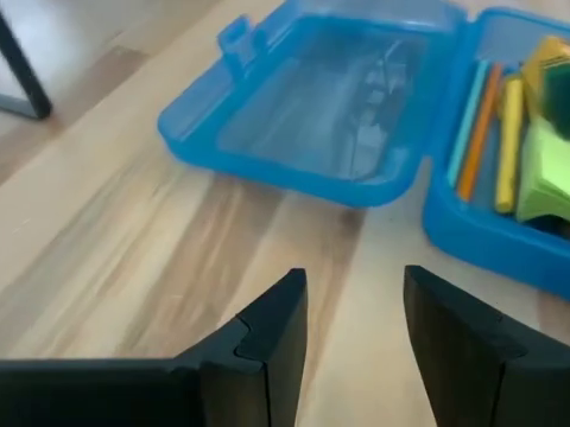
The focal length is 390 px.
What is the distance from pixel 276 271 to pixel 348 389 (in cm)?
6.1

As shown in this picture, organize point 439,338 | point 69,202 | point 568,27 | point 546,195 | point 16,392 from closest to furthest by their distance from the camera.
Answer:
1. point 16,392
2. point 439,338
3. point 546,195
4. point 69,202
5. point 568,27

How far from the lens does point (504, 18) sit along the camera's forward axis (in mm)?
272

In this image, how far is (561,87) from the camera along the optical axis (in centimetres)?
19.7

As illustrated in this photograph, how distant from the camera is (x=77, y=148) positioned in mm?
226

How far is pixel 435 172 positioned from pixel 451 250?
0.039 meters

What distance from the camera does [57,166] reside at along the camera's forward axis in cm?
21.7

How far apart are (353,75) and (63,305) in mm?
234

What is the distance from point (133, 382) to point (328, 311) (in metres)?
0.139

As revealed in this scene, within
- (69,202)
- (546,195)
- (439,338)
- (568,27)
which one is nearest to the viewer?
(439,338)

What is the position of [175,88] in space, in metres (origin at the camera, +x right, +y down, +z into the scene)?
(-0.073, -0.084, 0.265)

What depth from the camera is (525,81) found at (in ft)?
0.797

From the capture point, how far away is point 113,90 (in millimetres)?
261

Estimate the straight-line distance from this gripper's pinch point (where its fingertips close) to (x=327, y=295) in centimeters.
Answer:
6.8

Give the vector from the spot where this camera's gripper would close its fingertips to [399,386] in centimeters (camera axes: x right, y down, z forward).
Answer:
(2.6, 4.9, 4.2)

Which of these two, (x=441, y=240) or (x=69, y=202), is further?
(x=69, y=202)

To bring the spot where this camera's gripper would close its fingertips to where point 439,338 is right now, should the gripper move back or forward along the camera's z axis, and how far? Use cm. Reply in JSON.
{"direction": "back", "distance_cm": 3.0}

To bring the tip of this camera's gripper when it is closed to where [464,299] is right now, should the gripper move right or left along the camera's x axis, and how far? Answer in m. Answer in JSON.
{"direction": "right", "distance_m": 0.019}

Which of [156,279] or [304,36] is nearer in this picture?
[156,279]

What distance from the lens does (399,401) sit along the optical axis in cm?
14.6

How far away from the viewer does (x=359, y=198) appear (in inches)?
6.83

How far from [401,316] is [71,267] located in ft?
0.489

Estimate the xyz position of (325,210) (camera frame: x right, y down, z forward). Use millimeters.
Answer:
(22, -1, 204)

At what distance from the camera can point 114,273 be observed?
17.8 centimetres

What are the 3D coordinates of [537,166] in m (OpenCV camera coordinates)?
(0.123, -0.023, 0.176)

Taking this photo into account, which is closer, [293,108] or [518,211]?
[518,211]

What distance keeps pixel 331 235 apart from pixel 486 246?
7.3 centimetres
